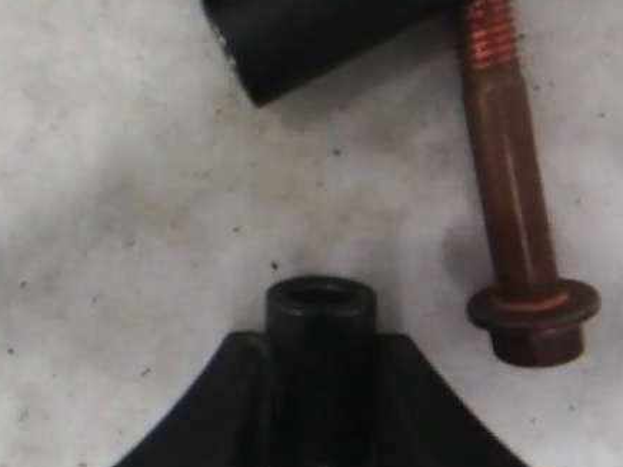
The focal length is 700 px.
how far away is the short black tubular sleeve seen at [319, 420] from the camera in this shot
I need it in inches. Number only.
4.2
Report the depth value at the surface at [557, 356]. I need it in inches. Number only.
4.4
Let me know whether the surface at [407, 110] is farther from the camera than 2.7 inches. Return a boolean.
True
